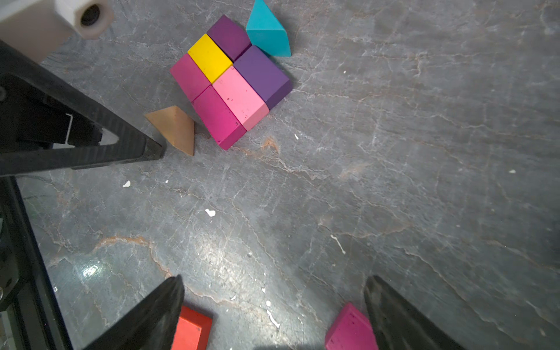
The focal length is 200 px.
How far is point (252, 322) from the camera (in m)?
0.154
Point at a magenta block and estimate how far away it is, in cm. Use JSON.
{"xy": [351, 329], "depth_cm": 12.3}
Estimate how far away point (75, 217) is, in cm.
23.5
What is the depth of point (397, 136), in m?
0.156
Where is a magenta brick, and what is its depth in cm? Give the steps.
Location: (218, 116)
Endpoints: (206, 127), (229, 109)
Size in pixels = √((229 − 206)² + (127 − 109)²) = 29 px
Real size ≈ 2.8 cm
Distance from the camera = focal length × real size ÷ size in pixels = 200 × 2.8 ÷ 29 = 19.3 cm
